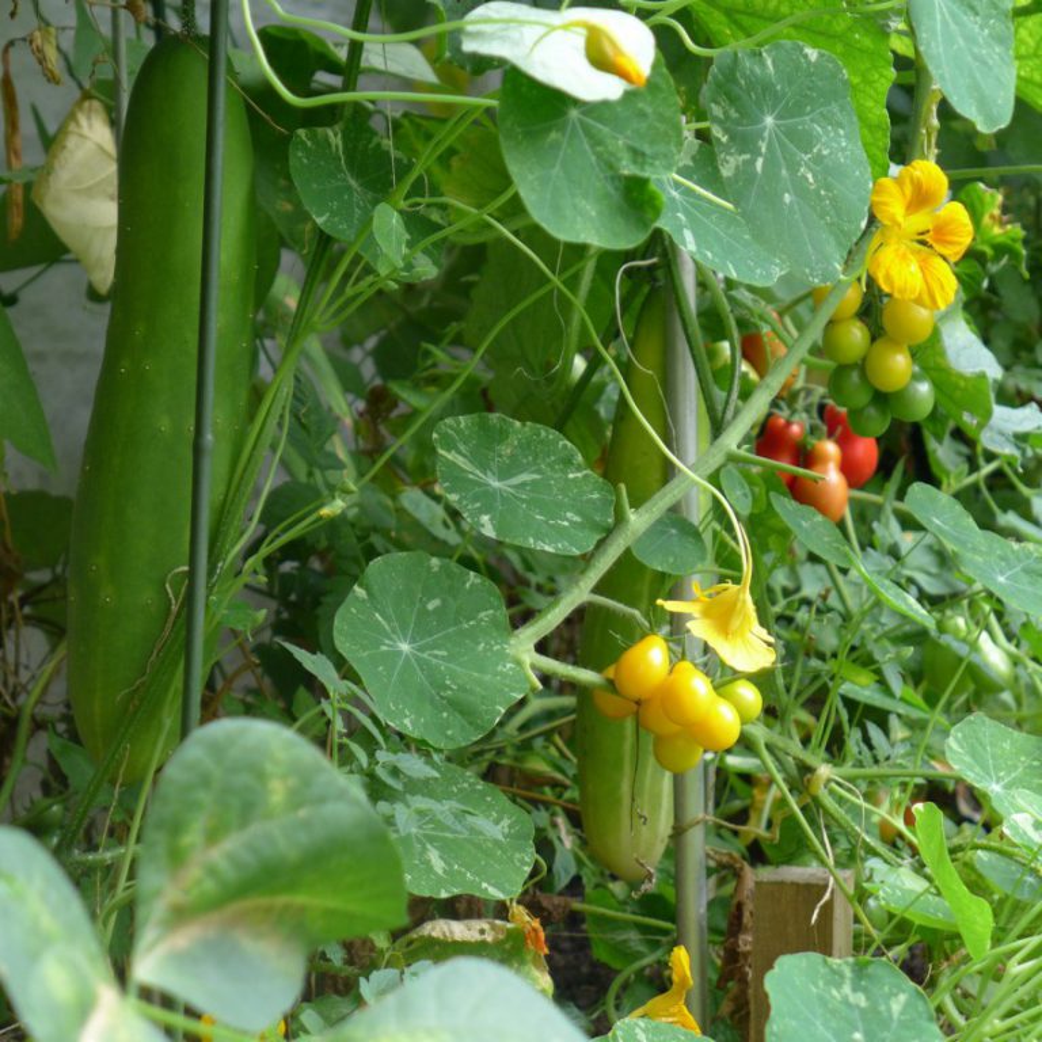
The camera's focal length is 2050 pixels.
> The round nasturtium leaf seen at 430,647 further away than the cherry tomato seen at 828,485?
No.
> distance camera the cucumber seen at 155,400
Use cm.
It's 83.9 centimetres away.
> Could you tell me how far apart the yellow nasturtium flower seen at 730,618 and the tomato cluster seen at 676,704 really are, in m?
It's about 0.039 metres.
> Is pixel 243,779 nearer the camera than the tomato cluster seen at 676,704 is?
Yes.
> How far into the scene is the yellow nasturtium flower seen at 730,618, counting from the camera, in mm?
I'd say 785 millimetres.
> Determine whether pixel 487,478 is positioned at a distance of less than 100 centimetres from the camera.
Yes.
